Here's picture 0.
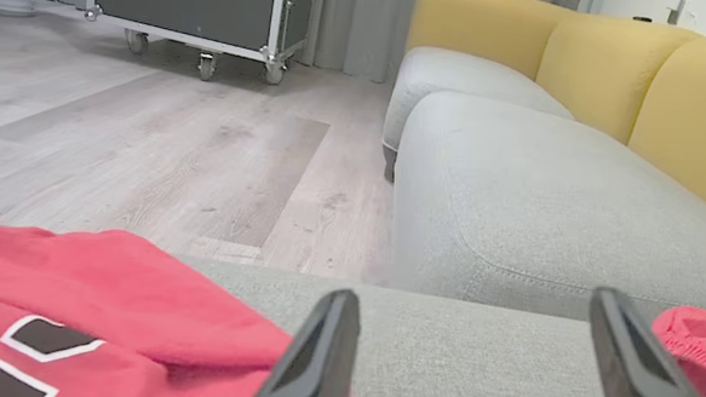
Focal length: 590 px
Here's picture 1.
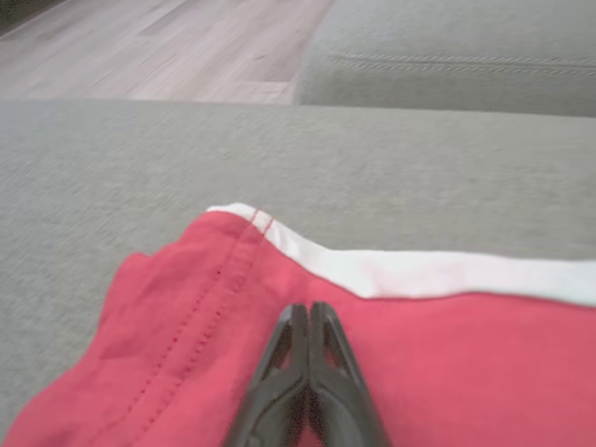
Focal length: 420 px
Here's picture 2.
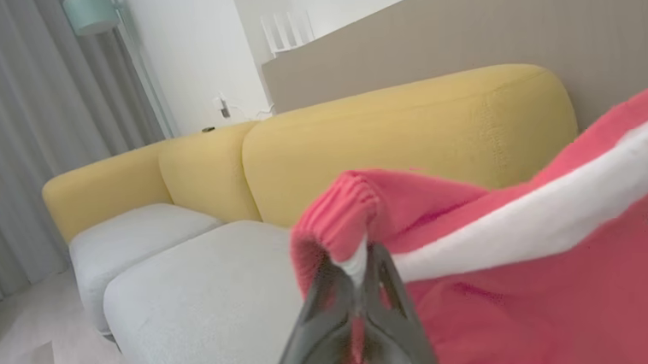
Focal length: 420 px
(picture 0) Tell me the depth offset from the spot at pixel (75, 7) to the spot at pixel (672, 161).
-220 cm.
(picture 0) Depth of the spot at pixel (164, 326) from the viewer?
26 cm.
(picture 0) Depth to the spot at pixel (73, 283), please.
28 cm.
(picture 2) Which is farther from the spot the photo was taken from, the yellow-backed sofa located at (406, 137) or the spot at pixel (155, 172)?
The spot at pixel (155, 172).
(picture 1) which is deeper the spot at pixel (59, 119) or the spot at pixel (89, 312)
The spot at pixel (59, 119).
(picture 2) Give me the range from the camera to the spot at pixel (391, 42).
123 cm.
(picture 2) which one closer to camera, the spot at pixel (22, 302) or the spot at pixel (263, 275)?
The spot at pixel (263, 275).
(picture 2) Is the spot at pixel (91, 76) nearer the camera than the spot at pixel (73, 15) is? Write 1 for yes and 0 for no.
0
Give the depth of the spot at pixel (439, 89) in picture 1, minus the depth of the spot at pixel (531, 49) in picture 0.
-229 cm.
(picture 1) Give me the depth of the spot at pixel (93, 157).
23 cm.
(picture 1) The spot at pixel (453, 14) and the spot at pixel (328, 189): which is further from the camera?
The spot at pixel (453, 14).
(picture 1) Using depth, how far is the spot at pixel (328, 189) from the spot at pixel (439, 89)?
24 cm.
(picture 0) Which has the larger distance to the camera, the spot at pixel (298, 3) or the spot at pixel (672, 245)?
The spot at pixel (298, 3).
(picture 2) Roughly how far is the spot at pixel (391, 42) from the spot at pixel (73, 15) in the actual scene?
235 cm.
